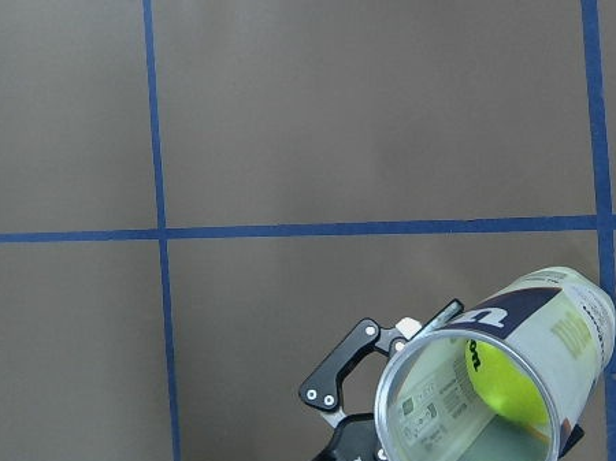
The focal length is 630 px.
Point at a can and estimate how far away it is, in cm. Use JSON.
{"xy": [481, 400], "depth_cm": 32.2}
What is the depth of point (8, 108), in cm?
70.7
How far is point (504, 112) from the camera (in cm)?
44.7
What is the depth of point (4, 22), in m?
0.703
